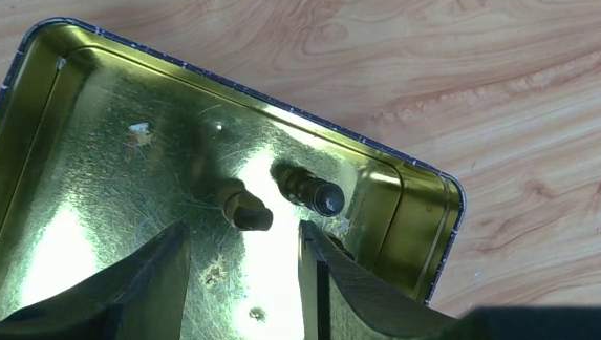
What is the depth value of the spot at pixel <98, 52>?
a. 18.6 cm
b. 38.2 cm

a

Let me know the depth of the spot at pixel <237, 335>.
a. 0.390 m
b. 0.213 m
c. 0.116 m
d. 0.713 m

b

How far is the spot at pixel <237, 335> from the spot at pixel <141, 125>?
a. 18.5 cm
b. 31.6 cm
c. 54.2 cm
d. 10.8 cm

d

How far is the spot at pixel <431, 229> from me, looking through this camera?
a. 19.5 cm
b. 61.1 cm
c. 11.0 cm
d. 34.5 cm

a

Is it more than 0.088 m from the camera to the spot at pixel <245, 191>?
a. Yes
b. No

a

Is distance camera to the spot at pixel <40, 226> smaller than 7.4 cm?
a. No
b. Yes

a

